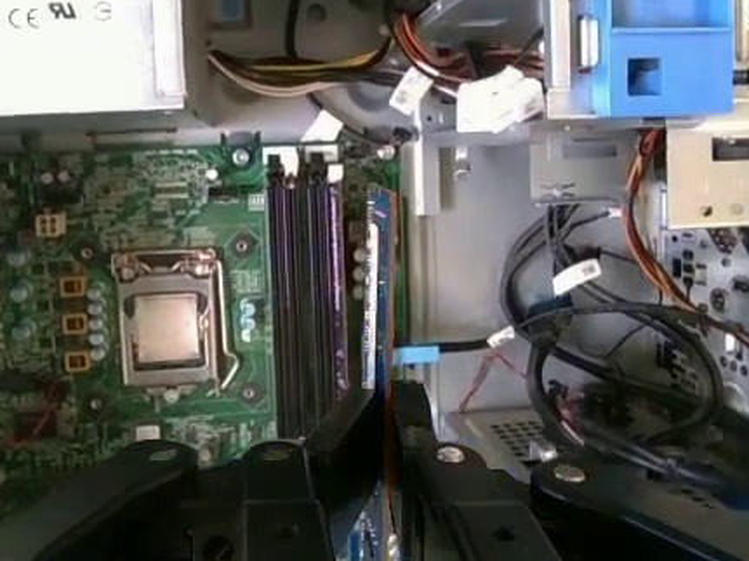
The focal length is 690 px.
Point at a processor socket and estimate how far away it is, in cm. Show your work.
Location: (174, 332)
Edges: (168, 250), (182, 386)
Size in pixels = sqrt((182 - 168)**2 + (386 - 250)**2) = 137 px
Real size ~ 6.8 cm
Depth = focal length * real size / size in pixels = 690 * 6.8 / 137 = 34.2 cm
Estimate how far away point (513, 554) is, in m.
0.082
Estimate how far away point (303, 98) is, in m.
0.349
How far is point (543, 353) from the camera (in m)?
0.338
